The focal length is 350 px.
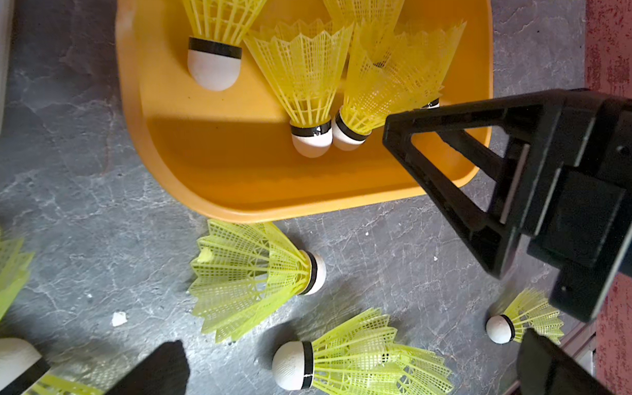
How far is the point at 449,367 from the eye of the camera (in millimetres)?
367

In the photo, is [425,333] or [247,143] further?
[425,333]

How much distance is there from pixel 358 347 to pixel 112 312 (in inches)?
6.02

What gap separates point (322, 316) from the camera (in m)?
0.271

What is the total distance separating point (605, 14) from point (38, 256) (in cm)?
77.8

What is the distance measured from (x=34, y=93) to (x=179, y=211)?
82 mm

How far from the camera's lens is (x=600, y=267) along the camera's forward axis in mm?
100

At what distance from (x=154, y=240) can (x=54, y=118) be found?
0.072 metres

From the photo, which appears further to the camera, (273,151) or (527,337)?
(273,151)

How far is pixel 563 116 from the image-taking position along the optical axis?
100 millimetres

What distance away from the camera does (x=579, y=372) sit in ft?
0.246

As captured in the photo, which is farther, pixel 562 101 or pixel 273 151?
pixel 273 151

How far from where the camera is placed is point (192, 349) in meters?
0.221

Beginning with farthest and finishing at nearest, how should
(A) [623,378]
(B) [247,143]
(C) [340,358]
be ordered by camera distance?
(A) [623,378] > (C) [340,358] > (B) [247,143]

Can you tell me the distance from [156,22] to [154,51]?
0.046 ft

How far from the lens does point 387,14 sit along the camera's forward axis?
214 millimetres

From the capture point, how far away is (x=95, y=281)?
0.191 metres

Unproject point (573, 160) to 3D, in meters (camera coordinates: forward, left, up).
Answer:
(0.100, -0.081, 0.011)

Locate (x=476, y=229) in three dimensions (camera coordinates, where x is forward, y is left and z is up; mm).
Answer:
(133, -64, -11)

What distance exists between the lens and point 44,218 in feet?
0.580

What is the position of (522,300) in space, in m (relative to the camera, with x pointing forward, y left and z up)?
(0.403, -0.248, -0.114)

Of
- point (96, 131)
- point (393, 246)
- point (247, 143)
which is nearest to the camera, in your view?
point (96, 131)

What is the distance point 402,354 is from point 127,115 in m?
0.235
